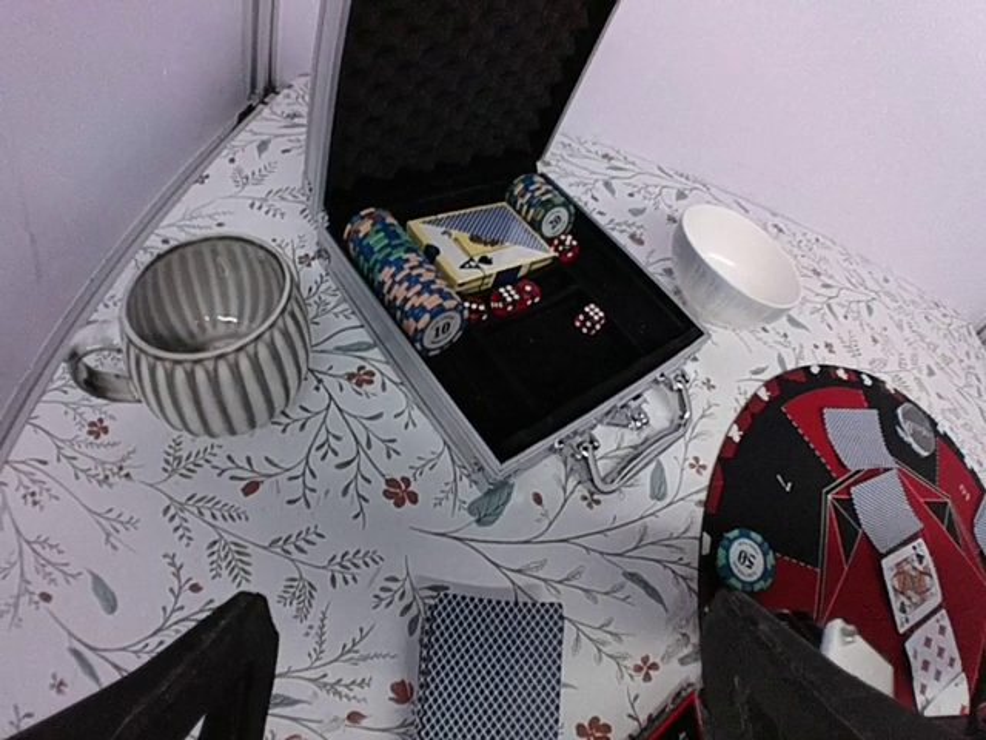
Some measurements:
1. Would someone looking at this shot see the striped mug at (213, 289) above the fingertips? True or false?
true
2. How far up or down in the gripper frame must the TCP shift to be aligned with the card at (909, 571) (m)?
0.199 meters down
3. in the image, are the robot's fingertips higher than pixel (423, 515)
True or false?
false
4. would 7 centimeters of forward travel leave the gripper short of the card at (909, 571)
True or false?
true
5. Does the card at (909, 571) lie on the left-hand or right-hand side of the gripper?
right
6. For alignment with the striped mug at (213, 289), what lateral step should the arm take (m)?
0.153 meters left
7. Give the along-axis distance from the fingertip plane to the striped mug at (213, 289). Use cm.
19.0 centimeters
